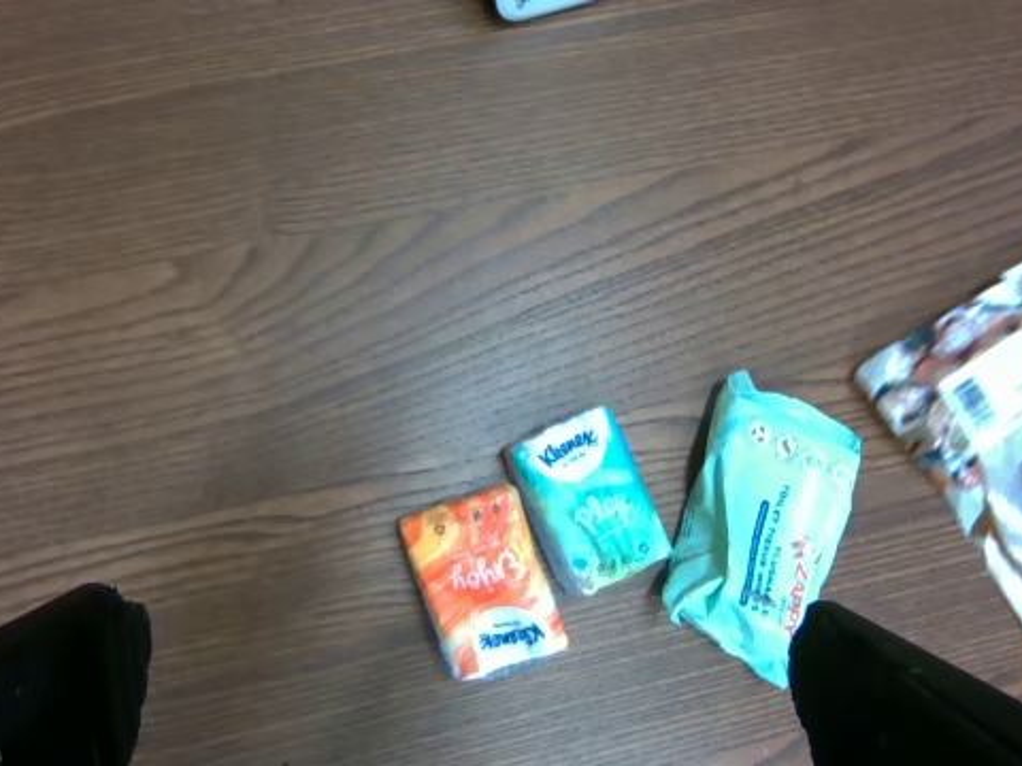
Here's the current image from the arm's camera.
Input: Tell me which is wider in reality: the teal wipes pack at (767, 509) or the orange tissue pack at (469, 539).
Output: teal wipes pack
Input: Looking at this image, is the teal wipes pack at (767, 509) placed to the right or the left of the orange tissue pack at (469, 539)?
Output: right
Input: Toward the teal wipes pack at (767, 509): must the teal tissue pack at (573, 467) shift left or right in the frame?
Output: right
